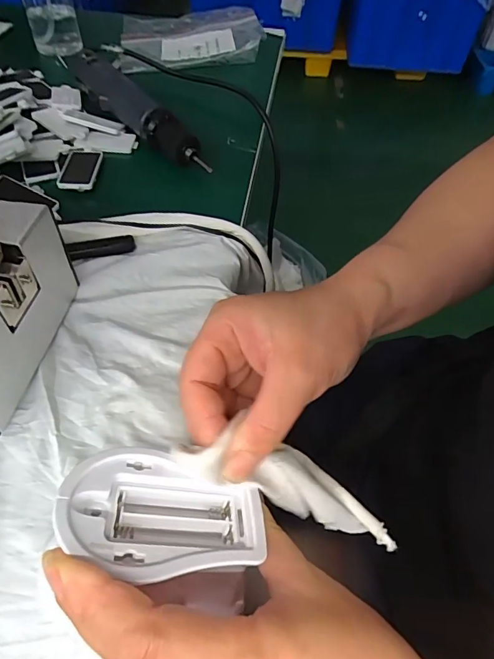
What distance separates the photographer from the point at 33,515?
240mm

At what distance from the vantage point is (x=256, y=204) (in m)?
0.895

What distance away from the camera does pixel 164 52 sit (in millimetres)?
585

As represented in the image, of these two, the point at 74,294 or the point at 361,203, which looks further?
the point at 361,203

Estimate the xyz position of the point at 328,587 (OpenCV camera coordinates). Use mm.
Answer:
(35, 111, 188)

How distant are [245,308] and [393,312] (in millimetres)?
95

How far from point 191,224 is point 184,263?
0.041 meters

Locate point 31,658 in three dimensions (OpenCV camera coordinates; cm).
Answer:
(-10.0, 15.2, 20.2)

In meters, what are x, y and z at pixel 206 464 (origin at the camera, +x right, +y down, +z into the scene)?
(-0.019, 0.062, 0.202)

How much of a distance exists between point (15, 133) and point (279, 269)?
1.831 feet

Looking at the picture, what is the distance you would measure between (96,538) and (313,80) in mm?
2341

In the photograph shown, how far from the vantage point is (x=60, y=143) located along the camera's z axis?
444mm

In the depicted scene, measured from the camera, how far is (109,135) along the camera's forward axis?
0.465m

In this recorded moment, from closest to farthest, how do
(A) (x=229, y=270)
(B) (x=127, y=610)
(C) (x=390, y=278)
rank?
(B) (x=127, y=610)
(C) (x=390, y=278)
(A) (x=229, y=270)

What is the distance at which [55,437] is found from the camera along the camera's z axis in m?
0.265

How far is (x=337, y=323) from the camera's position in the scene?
0.734ft

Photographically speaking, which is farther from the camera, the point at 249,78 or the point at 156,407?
the point at 249,78

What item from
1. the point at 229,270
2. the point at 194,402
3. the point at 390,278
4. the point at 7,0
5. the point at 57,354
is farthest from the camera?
the point at 7,0

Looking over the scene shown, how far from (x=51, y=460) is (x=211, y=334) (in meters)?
0.128

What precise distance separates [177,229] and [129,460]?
0.723ft

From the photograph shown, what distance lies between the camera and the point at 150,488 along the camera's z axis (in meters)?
0.206

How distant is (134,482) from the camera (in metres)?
0.204

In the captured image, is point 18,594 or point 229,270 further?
point 229,270
